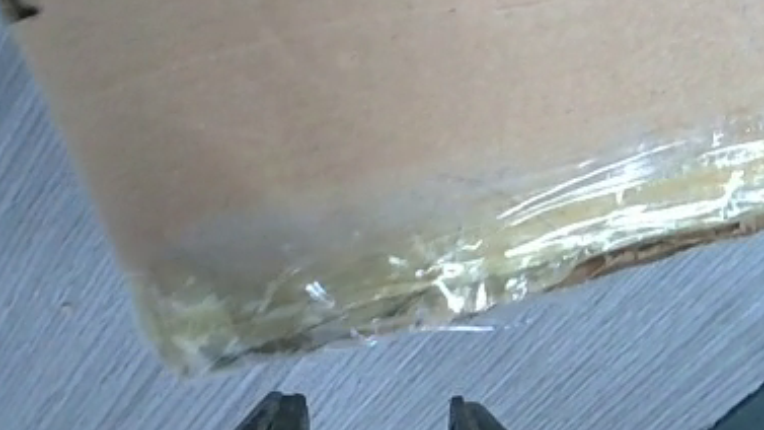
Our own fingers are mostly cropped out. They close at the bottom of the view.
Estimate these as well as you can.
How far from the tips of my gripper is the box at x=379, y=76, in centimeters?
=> 6.1 cm.
